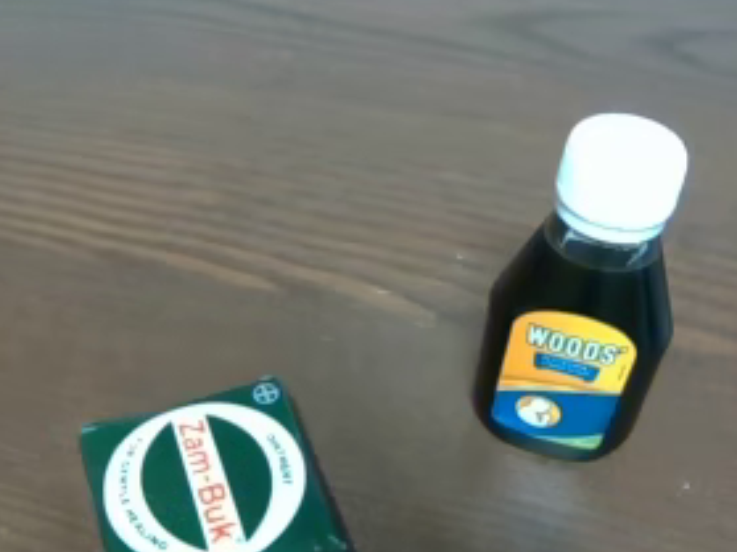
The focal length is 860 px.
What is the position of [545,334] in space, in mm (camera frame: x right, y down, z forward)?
(51, 17, 248)

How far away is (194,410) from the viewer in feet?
0.847

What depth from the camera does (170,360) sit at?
1.006ft

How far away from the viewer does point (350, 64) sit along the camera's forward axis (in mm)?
470

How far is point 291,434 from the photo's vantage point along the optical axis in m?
0.253

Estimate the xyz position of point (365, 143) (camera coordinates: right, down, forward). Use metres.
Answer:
(-0.002, -0.063, 0.414)

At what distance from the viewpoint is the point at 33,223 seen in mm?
361

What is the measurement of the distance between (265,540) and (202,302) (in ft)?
0.408

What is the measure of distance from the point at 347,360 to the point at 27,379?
0.372 ft

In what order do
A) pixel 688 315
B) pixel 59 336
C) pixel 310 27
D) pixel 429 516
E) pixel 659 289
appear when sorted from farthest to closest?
pixel 310 27 > pixel 688 315 > pixel 59 336 > pixel 429 516 > pixel 659 289

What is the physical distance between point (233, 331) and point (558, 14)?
1.034 ft

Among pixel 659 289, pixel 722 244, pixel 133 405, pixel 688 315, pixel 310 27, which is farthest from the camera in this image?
pixel 310 27

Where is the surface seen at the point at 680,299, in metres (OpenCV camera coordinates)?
(0.122, 0.010, 0.341)

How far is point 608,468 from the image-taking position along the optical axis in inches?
11.03

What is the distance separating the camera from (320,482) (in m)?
0.246

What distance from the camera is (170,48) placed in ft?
1.565

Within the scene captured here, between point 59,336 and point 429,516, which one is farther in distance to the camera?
point 59,336

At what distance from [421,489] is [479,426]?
0.109ft

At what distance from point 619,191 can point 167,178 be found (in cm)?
23.2

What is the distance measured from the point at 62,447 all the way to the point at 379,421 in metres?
0.105

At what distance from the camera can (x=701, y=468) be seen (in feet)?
0.925

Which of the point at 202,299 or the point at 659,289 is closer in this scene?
the point at 659,289

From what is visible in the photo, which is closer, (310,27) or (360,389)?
(360,389)
